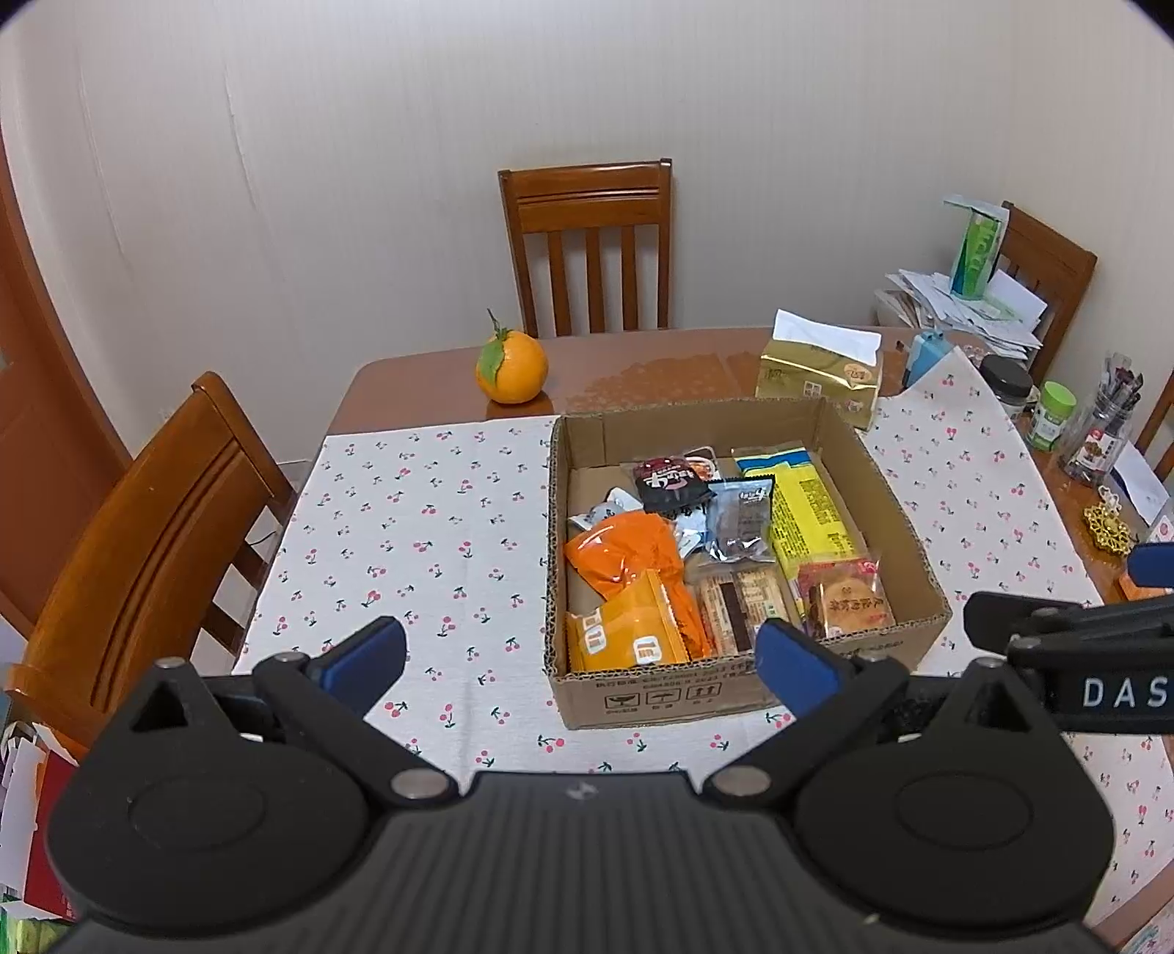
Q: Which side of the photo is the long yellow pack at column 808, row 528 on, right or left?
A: right
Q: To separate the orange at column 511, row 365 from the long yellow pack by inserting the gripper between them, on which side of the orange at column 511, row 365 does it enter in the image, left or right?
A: right
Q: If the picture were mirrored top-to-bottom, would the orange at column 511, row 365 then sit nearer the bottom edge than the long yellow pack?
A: yes
